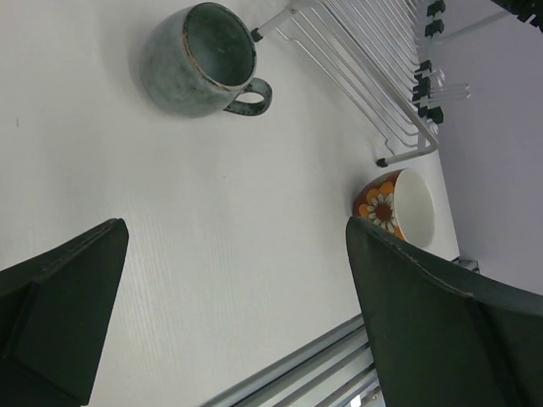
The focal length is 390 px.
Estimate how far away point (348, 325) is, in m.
0.511
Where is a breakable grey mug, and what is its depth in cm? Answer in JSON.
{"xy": [204, 81], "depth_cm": 31.6}
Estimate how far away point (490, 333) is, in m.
0.063
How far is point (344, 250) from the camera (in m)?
0.529
